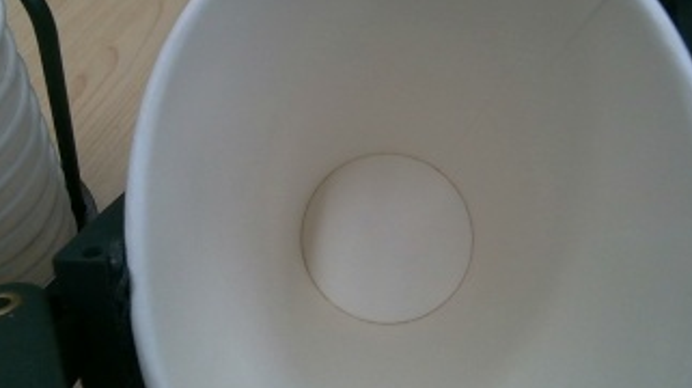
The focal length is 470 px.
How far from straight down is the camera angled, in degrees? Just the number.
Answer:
39
